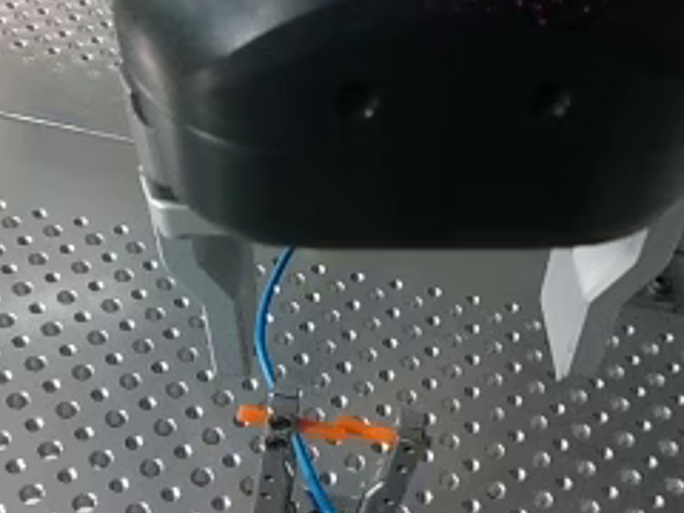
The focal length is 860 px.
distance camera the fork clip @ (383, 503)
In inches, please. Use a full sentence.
From the lens, the fork clip @ (383, 503) is about 7.4 in away.
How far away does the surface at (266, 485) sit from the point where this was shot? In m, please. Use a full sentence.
From where the picture was taken, the surface at (266, 485) is about 0.183 m away.
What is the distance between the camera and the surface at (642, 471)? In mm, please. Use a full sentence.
From where the picture was taken, the surface at (642, 471) is about 375 mm away.
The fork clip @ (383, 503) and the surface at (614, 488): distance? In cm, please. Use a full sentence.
Going straight from the fork clip @ (383, 503) to the surface at (614, 488) covers 21.3 cm.
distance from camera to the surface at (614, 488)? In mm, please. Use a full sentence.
Looking through the camera, the surface at (614, 488) is about 366 mm away.
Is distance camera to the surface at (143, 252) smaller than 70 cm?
yes
